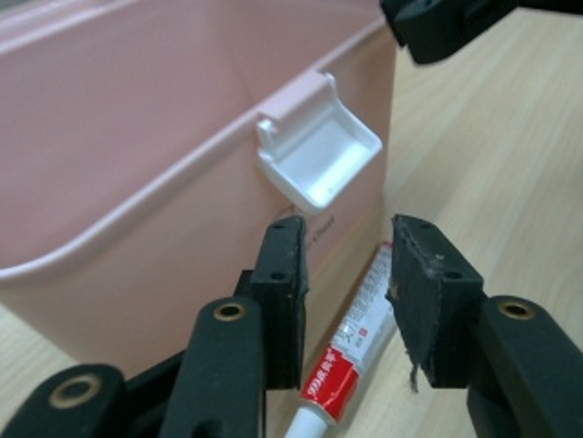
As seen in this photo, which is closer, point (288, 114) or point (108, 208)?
point (288, 114)

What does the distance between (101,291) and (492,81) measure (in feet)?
1.279

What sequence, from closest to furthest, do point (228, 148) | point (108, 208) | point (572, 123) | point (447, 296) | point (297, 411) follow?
point (447, 296) < point (228, 148) < point (297, 411) < point (108, 208) < point (572, 123)

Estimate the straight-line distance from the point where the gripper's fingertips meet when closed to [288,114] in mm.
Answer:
53

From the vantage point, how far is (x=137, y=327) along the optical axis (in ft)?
0.443

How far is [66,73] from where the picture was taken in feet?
0.758

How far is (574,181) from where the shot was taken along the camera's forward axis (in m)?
0.269

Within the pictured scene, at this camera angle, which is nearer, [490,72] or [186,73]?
[186,73]

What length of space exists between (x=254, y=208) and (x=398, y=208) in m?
0.147

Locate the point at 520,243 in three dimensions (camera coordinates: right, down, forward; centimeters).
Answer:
(14.4, 1.5, 23.9)

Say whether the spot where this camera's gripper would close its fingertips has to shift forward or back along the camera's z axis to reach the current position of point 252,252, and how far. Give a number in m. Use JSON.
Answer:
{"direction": "forward", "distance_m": 0.054}

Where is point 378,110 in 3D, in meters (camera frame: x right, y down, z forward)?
(0.048, -0.060, 0.217)

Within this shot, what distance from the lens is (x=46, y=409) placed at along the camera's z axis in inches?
1.96

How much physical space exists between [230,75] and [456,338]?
29.1 centimetres

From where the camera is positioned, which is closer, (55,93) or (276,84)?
(55,93)

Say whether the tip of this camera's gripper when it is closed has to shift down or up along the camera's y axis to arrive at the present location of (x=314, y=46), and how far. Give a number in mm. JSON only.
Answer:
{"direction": "up", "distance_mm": 120}

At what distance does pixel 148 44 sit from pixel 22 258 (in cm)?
15.1

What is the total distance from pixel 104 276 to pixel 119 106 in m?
0.183

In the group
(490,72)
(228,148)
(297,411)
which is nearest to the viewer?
(228,148)

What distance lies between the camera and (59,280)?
0.104 m

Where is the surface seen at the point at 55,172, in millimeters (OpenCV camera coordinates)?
(-141, -28, 246)

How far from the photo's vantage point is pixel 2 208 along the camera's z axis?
227 mm

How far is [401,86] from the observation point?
382 mm

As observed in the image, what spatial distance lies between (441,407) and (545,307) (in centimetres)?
8.4

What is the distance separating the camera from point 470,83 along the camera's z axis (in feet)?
1.222

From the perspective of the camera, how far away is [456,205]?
0.877 ft

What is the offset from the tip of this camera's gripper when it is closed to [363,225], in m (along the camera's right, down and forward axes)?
(0.032, -0.003, 0.152)
